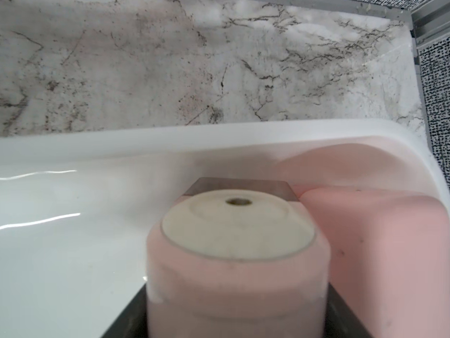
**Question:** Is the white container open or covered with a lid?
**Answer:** The white container is open at the top.

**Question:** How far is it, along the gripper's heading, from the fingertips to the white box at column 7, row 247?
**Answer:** 2.2 centimetres along the approach axis.

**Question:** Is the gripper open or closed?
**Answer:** It's hard to tell, because most of the gripper is hidden from view.

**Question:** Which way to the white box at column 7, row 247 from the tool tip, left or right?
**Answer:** Easy: left.

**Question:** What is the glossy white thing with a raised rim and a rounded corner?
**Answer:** It looks like a plastic tray or bin.

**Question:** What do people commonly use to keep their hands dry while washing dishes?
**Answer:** Rubber gloves

